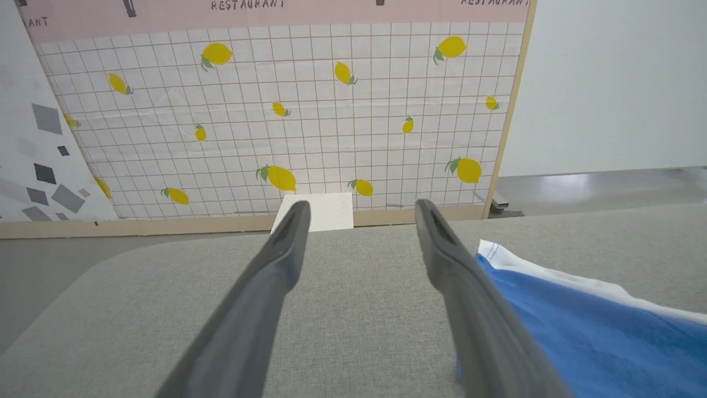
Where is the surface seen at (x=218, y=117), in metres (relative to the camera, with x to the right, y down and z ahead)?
(-0.366, -0.196, 0.745)

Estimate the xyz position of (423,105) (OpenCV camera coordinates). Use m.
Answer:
(0.200, -0.229, 0.748)

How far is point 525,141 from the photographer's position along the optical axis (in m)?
0.998

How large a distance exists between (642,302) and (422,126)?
0.620 m

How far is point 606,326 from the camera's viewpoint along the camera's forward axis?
0.216m

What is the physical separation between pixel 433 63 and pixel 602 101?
2.400ft

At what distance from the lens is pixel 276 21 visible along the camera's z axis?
0.637m

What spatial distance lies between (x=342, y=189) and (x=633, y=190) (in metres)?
1.203

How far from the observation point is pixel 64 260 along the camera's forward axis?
855mm

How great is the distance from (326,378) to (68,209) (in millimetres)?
1163

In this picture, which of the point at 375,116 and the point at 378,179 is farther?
the point at 378,179

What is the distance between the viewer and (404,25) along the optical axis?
0.654 metres

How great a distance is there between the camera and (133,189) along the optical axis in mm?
850

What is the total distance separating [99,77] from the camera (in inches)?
26.60

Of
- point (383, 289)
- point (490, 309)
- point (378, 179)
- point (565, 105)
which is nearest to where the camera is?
point (490, 309)

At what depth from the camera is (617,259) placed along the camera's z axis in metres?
0.287

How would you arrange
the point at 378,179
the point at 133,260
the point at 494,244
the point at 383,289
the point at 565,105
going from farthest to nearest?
1. the point at 565,105
2. the point at 378,179
3. the point at 133,260
4. the point at 494,244
5. the point at 383,289

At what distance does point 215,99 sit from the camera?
720 millimetres

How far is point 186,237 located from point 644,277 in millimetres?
1082

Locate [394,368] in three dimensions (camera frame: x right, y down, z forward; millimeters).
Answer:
(33, 136, 200)

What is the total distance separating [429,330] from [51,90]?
1.049 m

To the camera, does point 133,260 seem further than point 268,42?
No

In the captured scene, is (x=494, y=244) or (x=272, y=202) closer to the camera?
(x=494, y=244)
